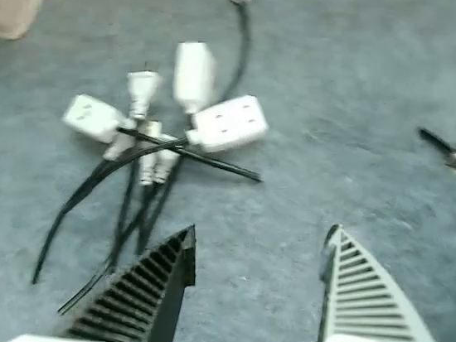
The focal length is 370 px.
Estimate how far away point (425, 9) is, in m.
0.279
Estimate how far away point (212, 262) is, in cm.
27.6
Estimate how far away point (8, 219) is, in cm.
33.9
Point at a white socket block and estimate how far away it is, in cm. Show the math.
Location: (90, 116)
Edges: (85, 134), (101, 101)
Size in the image = sqrt((101 - 85)^2 + (134 - 101)^2) = 37 px
Actual size: about 3.0 cm
Distance from the camera = focal length * actual size / size in the image = 370 * 3.0 / 37 = 30.0 cm
